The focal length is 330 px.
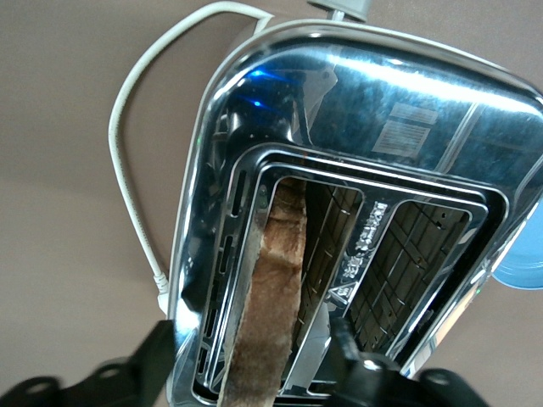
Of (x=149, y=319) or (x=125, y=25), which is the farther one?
(x=149, y=319)

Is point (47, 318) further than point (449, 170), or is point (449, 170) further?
point (47, 318)

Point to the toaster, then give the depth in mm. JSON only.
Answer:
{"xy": [423, 111], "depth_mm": 112}

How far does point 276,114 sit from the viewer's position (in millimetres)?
109

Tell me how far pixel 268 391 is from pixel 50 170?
0.280 metres

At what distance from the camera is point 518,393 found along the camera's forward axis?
1.898ft

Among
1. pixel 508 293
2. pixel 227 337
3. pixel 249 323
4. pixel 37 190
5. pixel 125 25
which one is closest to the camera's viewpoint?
pixel 249 323

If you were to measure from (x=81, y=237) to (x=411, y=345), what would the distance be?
0.319m

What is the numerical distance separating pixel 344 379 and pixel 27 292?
15.57 inches

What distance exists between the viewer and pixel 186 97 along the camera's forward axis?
277mm

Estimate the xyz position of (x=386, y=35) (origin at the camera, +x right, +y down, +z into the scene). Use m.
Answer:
(0.036, -0.055, 0.105)

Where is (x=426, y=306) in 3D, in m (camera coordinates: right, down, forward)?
(0.080, 0.052, 0.171)

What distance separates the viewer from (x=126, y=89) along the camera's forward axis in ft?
0.883

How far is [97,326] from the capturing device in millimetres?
406

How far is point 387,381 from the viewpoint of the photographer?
102mm

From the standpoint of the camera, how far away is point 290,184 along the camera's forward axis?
0.136 m

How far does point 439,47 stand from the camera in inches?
4.42

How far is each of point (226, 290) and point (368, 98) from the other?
0.323 feet
